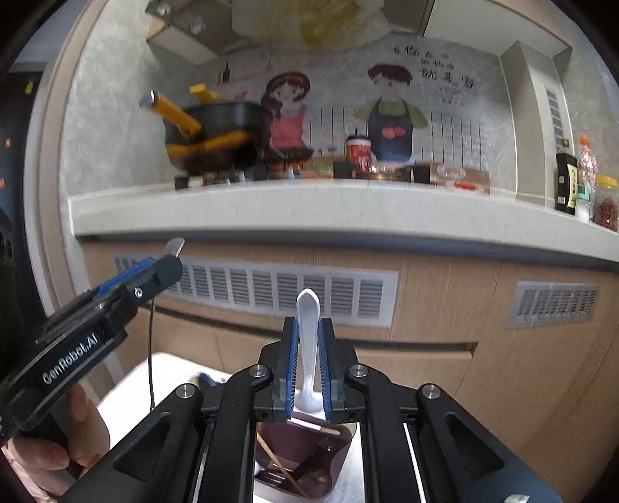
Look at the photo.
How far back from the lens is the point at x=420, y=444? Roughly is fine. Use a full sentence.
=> The camera sees the point at x=420, y=444 at a depth of 0.05 m.
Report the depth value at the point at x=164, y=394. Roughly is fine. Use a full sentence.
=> From the look of it, the point at x=164, y=394 is 0.32 m from the camera.
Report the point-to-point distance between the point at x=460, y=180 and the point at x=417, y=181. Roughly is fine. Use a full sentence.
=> The distance from the point at x=460, y=180 to the point at x=417, y=181 is 0.42 m.
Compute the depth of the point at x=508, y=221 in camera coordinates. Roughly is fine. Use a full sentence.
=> Along the camera's viewing axis, the point at x=508, y=221 is 0.20 m out.
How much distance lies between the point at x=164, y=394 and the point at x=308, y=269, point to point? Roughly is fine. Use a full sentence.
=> From the point at x=164, y=394 to the point at x=308, y=269 it is 0.34 m.
